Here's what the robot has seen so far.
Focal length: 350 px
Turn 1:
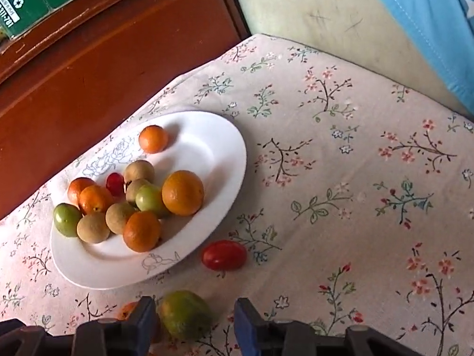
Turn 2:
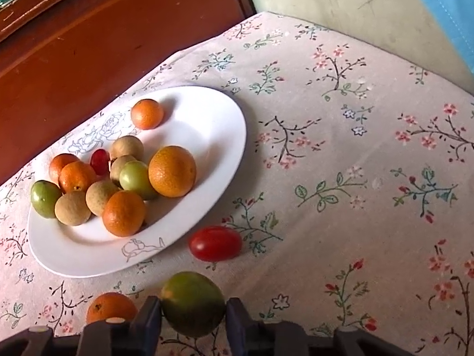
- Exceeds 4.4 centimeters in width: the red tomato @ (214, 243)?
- no
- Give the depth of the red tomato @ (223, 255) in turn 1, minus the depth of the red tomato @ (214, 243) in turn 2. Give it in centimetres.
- 3.3 centimeters
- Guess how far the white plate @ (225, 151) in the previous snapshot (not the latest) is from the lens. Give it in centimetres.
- about 29.4 centimeters
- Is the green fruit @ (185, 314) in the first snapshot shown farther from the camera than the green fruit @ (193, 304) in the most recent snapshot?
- yes
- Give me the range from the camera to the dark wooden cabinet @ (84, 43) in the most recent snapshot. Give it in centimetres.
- about 34.1 centimeters
